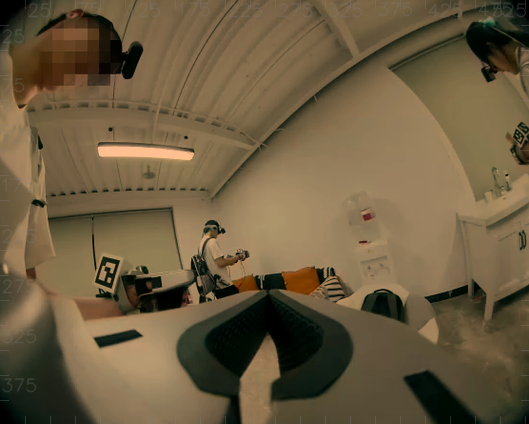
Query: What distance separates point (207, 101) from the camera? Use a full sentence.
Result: Seen from the camera, point (207, 101) lies at a depth of 1.50 meters.
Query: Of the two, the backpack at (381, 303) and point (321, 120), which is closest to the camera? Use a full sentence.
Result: In the comparison between the backpack at (381, 303) and point (321, 120), the closer to the camera is the backpack at (381, 303).
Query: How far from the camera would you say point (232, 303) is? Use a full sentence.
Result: The distance from the camera to point (232, 303) is 0.09 meters.
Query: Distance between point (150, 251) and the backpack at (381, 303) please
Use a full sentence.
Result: As the crow flies, point (150, 251) to the backpack at (381, 303) is 3.70 meters.
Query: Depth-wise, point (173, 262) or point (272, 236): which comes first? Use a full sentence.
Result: Out of point (173, 262) and point (272, 236), closest to the camera is point (272, 236).
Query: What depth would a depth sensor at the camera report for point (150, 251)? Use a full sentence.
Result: Seen from the camera, point (150, 251) lies at a depth of 2.47 meters.
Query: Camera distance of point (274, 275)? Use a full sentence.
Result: The distance between the camera and point (274, 275) comes out to 2.26 meters.
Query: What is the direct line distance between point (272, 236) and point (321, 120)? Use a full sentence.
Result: Going straight from point (272, 236) to point (321, 120) covers 1.84 meters.
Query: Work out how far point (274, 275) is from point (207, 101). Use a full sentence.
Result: The Euclidean distance from point (274, 275) to point (207, 101) measures 2.71 meters.
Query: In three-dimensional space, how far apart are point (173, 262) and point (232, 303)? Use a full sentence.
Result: Point (173, 262) and point (232, 303) sit about 3.43 meters from each other.
